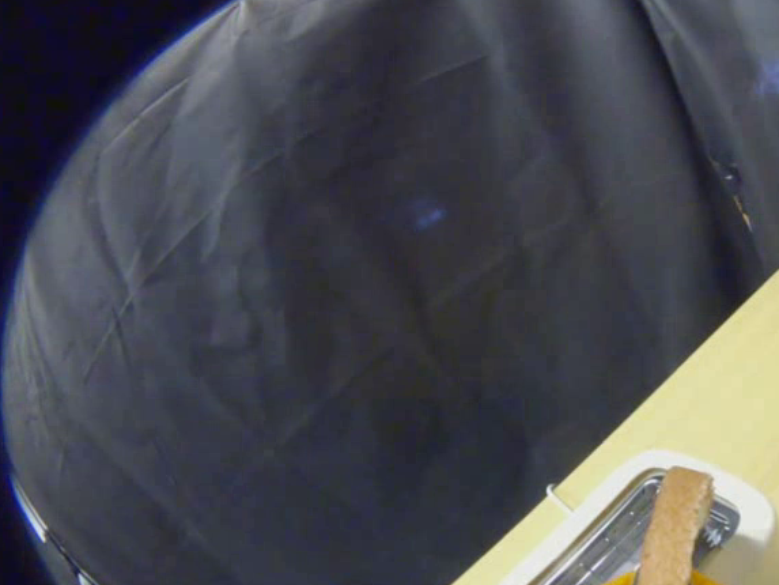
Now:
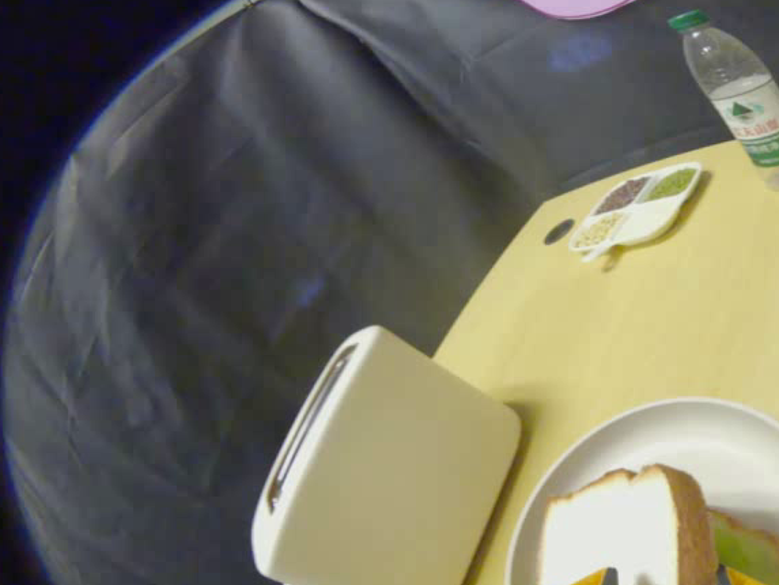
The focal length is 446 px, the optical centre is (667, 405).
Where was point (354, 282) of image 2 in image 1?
[545, 269]
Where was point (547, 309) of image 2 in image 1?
out of view
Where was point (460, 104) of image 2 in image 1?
[739, 123]
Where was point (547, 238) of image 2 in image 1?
out of view
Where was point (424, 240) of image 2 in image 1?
[636, 255]
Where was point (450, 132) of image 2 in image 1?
[709, 147]
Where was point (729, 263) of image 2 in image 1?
out of view
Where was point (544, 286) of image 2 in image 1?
out of view
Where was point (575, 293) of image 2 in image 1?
out of view
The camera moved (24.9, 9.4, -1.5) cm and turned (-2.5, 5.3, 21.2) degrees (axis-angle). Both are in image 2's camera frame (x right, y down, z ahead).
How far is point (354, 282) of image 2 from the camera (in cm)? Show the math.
Match in image 1: (545, 269)
Lens distortion: too large to triangulate
Depth ≈ 66.6 cm
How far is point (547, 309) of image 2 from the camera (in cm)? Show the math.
Match in image 1: out of view, so can't triangulate
Depth ≈ 46.2 cm
